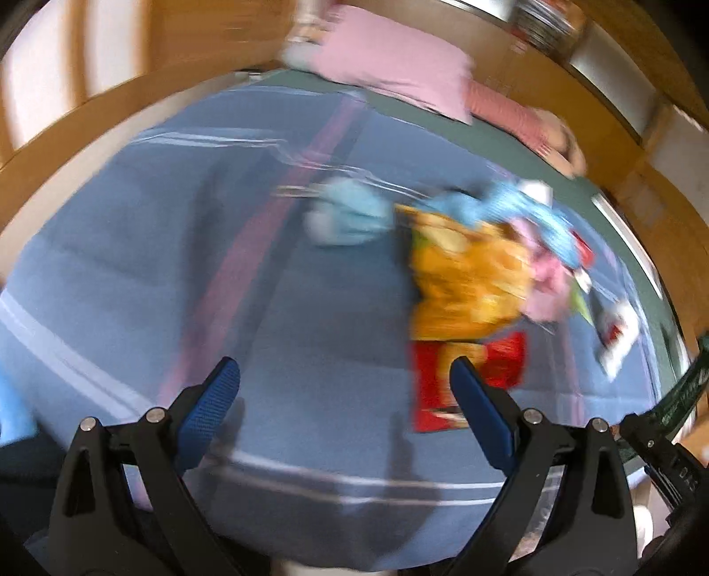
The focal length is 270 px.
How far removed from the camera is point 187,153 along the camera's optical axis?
0.879ft

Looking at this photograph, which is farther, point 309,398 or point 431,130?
point 431,130

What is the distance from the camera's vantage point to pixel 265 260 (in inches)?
8.11

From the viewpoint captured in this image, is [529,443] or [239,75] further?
[239,75]

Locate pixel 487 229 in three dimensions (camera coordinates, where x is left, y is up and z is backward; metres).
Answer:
(-0.114, 0.044, -0.191)

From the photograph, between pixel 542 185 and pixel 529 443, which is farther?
pixel 542 185

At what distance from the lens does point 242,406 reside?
14.2 cm

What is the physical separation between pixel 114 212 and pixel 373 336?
10.95 inches

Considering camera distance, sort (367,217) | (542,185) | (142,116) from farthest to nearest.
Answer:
(142,116)
(542,185)
(367,217)

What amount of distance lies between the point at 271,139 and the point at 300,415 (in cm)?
30.6

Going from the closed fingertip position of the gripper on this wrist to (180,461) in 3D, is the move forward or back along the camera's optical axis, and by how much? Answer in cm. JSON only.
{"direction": "back", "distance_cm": 7.5}

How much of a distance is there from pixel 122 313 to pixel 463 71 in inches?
41.85

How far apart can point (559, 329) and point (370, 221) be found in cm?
25.3

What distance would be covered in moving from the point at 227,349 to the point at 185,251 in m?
0.09

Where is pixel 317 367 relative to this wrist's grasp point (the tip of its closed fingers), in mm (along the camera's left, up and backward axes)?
(17, -17, -37)

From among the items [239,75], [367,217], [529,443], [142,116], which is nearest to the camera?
[529,443]

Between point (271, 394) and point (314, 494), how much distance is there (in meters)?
0.07

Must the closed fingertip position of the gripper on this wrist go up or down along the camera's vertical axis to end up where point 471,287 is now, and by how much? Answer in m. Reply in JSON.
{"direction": "up", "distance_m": 0.033}

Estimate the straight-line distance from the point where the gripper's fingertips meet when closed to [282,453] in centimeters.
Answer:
7.0

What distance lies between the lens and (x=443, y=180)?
1.166 feet

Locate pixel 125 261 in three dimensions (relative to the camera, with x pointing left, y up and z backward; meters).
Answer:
(0.181, 0.020, -0.173)

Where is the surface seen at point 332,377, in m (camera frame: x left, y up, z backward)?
(0.007, -0.058, -0.166)

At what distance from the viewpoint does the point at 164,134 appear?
11.52 inches

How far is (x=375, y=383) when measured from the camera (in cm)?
16.9

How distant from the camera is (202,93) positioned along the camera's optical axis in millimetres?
420

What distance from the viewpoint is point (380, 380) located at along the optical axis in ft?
0.56

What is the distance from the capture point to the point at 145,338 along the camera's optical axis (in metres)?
0.14
